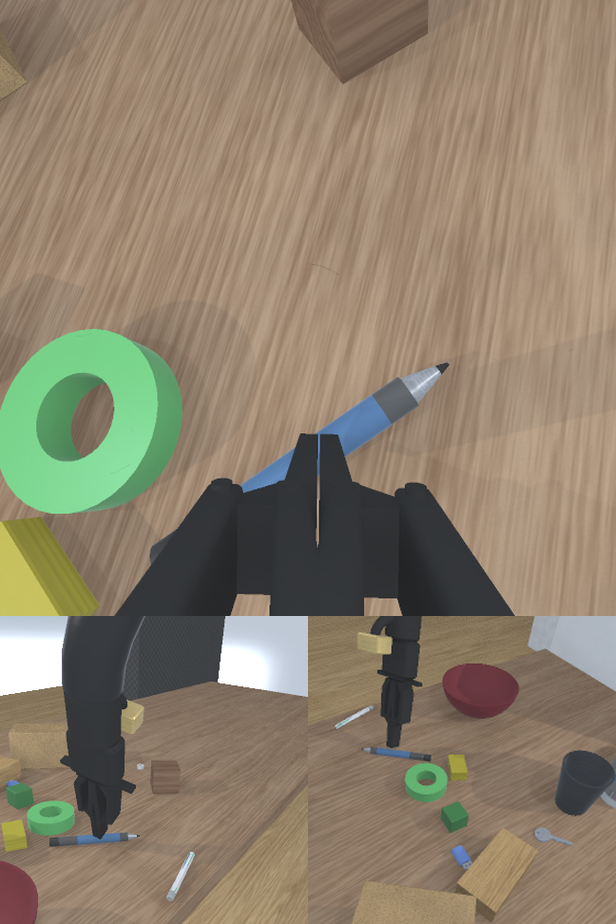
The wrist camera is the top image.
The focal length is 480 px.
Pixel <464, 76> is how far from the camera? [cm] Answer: ~20.8 centimeters
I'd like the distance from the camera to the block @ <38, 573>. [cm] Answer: ~16.0 centimeters
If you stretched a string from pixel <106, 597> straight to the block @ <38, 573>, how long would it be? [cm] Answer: ~2.5 centimeters
